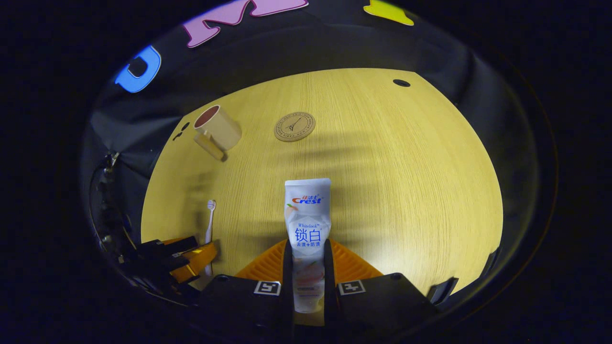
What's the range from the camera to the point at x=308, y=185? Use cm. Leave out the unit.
14.2
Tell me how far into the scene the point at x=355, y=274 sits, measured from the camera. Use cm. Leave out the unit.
7.7
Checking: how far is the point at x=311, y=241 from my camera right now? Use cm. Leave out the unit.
12.2
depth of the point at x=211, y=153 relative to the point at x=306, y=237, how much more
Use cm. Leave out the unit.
14.7
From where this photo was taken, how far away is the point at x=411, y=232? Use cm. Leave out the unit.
16.9
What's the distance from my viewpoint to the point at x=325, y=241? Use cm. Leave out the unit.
12.7
